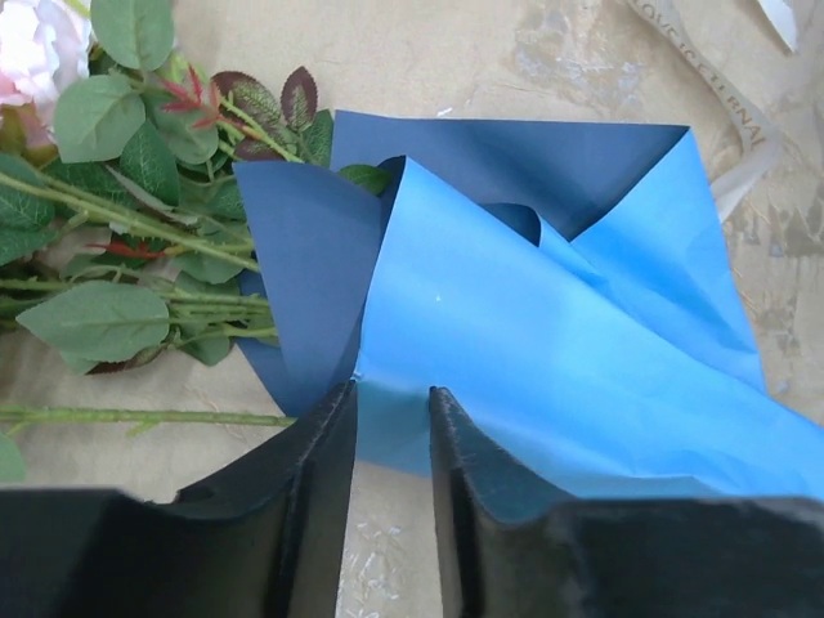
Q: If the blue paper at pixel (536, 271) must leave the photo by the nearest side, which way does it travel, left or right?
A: right
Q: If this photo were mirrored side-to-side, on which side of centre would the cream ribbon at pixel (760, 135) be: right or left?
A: left
